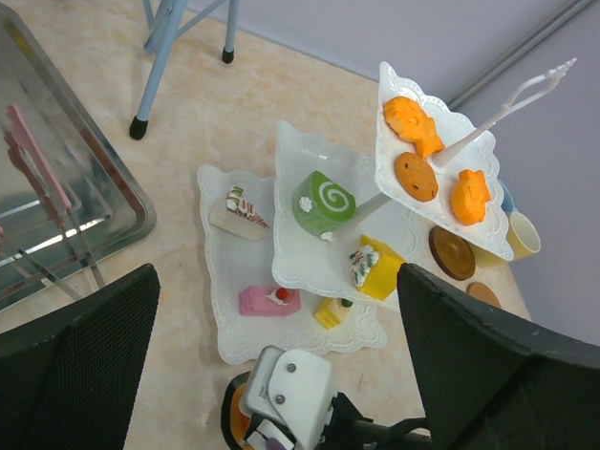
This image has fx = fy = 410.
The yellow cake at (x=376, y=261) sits 25.4 centimeters from the gripper's fingertips.
